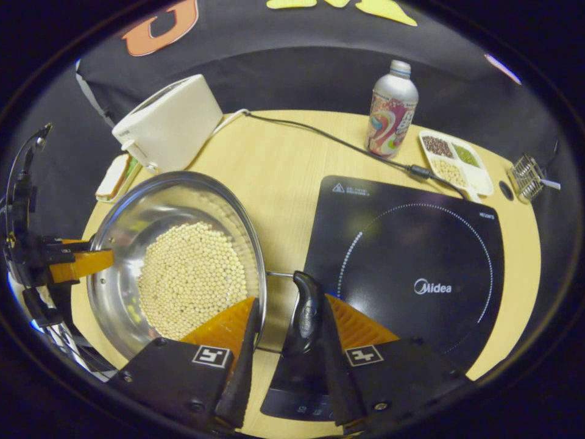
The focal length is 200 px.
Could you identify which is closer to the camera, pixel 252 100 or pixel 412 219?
pixel 412 219

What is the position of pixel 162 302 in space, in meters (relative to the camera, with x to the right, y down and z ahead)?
(-0.166, 0.120, 0.191)

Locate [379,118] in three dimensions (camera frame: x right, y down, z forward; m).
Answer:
(0.128, -0.168, 0.234)

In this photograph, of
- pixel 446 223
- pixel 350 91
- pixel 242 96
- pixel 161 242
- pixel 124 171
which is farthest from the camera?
pixel 242 96

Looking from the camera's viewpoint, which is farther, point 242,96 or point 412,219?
point 242,96

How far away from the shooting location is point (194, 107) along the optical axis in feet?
0.945

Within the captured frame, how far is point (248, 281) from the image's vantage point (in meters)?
0.190

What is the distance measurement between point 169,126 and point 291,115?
0.874 ft

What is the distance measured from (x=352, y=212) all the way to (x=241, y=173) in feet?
0.672

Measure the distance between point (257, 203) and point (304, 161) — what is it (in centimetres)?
11.5

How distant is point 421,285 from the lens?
156 mm

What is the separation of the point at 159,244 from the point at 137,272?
65mm

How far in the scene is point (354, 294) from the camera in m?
0.168

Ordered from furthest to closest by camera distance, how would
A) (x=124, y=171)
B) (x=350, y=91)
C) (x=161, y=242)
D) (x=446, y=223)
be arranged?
(x=350, y=91), (x=124, y=171), (x=161, y=242), (x=446, y=223)

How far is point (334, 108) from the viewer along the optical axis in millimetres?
447

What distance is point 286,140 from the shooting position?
1.143ft

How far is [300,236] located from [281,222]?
3.5 cm

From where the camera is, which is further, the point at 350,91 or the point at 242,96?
the point at 242,96

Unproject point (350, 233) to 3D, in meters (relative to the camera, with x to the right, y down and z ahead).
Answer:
(0.060, 0.016, 0.199)

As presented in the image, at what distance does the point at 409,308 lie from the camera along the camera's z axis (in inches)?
5.83

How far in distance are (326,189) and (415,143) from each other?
0.836 ft

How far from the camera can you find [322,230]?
206 mm

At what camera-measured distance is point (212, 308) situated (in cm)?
18.2
